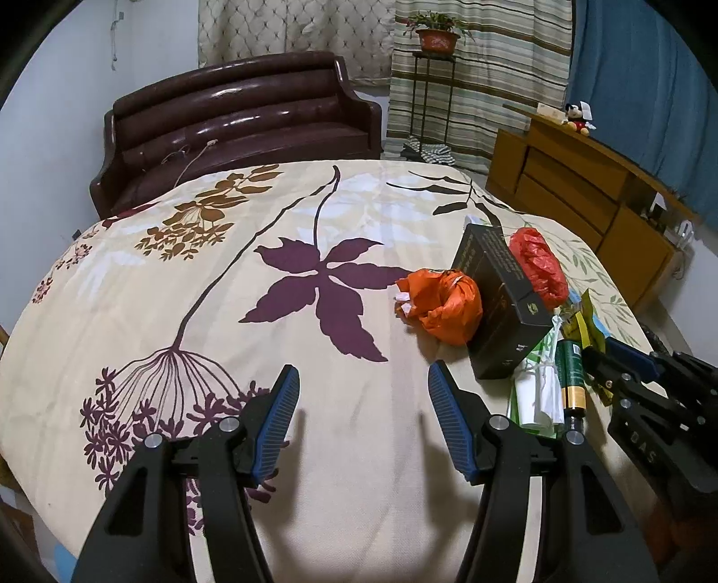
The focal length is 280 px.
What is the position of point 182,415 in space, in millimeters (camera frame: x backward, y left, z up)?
(-124, 105, -66)

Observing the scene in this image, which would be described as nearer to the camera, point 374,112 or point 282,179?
point 282,179

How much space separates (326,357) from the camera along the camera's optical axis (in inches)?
6.31

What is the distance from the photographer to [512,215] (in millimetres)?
306

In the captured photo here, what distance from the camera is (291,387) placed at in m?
0.106

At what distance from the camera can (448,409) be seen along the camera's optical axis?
90 mm

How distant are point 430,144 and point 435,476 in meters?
2.184

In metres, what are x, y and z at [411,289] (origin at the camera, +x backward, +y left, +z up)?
(-0.160, -0.028, 0.007)

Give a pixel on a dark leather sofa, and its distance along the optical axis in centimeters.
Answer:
(242, 130), 147.2 centimeters

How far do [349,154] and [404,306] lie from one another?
1.707 metres

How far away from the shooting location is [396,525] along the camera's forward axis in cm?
9.6

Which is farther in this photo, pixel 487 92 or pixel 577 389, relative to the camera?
pixel 487 92

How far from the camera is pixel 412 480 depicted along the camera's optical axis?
0.369ft

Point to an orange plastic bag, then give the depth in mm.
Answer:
(441,304), 153 mm

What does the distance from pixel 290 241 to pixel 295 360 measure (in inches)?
4.81

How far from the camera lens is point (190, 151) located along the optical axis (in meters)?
1.346

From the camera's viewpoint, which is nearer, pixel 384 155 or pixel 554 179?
pixel 554 179

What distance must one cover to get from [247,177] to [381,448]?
0.439m

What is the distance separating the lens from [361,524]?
0.317ft
